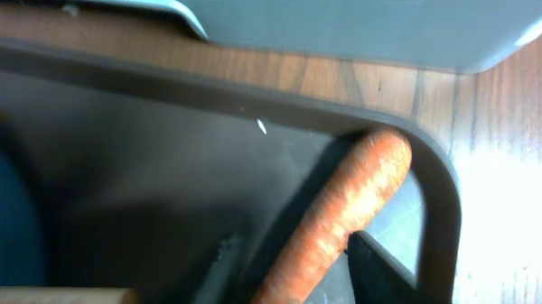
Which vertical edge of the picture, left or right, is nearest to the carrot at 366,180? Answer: right
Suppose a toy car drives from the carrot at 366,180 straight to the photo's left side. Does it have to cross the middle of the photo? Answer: yes
